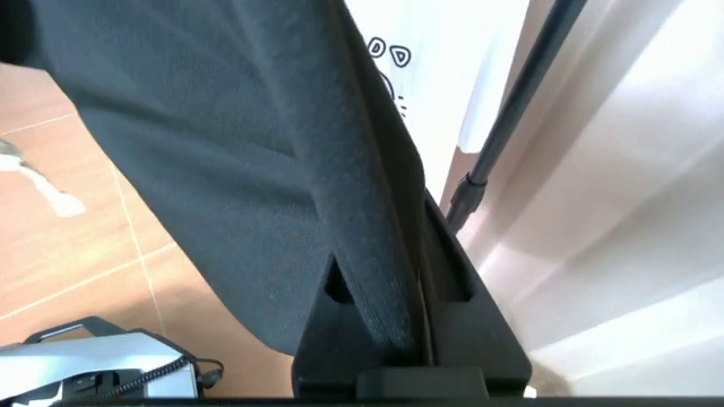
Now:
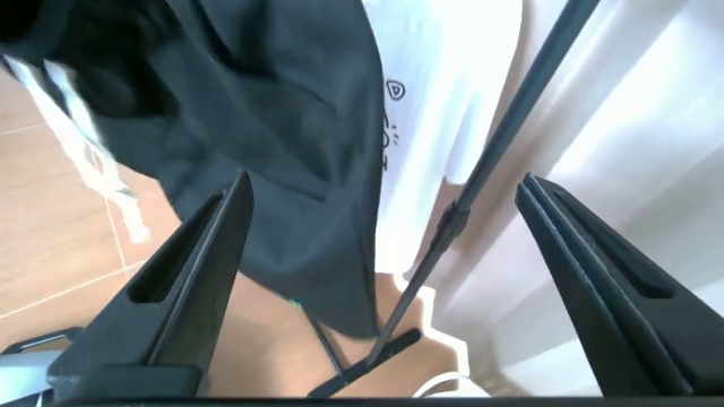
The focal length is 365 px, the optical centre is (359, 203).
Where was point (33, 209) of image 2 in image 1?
[52, 203]
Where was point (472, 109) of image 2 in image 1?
[487, 71]
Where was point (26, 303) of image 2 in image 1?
[49, 295]
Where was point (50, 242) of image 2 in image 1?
[69, 235]
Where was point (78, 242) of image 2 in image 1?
[96, 234]
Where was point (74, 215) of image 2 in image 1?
[90, 207]
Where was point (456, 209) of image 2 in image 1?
[471, 181]
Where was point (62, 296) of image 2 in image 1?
[83, 287]
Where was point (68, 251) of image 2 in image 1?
[86, 243]
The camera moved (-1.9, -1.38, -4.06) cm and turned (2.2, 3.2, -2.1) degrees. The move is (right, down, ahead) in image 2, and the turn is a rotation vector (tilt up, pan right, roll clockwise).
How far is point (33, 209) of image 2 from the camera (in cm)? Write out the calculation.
In image 1: (52, 203)
Lens distortion: small
With the camera's turn undone = (52, 203) rotated by (-2.2, -3.2, 2.1) degrees = (15, 205)
Parallax in x = 15 - 33 = -18 px
Pixels from centre = 15 - 359 = -344 px
Depth = (focal length * move right - pixels from centre * move ahead) / parallax = (365 * (-1.9) - (-344) * (-4.06)) / (-18) = (-693.5 - 1396.64) / (-18) = -2090.14 / (-18) = 116.1 cm
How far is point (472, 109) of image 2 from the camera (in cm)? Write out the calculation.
In image 1: (487, 71)
Lens distortion: small
With the camera's turn undone = (487, 71) rotated by (-2.2, -3.2, 2.1) degrees = (467, 93)
Parallax in y = 93 - 109 = -16 px
Pixels from centre = 93 - 203 = -110 px
Depth = (focal length * move down - pixels from centre * move ahead) / parallax = (365 * (-1.38) - (-110) * (-4.06)) / (-16) = (-503.7 - 446.6) / (-16) = -950.3 / (-16) = 59.4 cm
